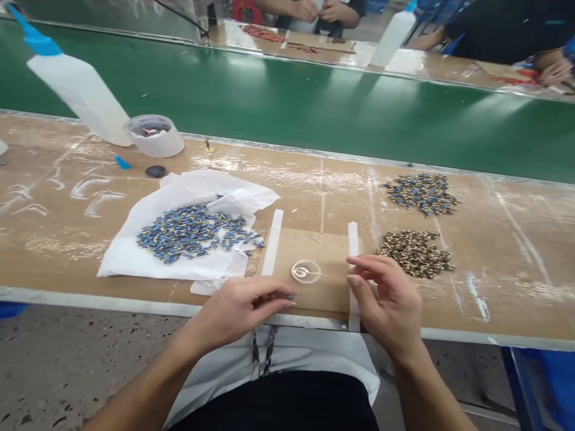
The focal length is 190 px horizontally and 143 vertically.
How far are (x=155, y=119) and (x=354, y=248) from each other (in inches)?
18.73

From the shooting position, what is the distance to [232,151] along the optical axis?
392mm

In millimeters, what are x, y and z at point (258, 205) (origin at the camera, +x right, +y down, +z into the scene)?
(-45, -20, 287)

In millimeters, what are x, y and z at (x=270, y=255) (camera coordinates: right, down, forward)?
(-27, 81, 291)

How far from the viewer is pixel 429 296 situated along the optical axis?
0.980ft

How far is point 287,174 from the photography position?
15.02 inches

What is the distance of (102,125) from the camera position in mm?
295

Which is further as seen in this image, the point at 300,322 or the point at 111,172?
the point at 111,172

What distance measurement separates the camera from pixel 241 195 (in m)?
0.293

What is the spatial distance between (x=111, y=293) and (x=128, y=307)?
3.7 cm

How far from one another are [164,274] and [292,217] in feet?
0.726

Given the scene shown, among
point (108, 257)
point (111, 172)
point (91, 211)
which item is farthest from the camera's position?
point (111, 172)

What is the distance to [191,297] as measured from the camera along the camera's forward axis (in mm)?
246

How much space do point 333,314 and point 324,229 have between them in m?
0.161

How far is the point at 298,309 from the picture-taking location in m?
0.262

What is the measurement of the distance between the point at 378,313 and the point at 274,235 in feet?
0.597

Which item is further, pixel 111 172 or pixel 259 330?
pixel 259 330

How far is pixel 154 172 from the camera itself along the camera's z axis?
1.076 ft

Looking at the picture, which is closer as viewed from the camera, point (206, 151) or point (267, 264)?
point (267, 264)

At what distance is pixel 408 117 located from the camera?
1.175 meters

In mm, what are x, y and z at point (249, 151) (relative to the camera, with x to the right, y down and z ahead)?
(-81, -180, 400)

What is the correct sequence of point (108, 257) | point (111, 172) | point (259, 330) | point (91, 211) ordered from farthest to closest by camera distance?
point (259, 330)
point (111, 172)
point (91, 211)
point (108, 257)

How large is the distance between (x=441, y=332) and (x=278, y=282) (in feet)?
0.838
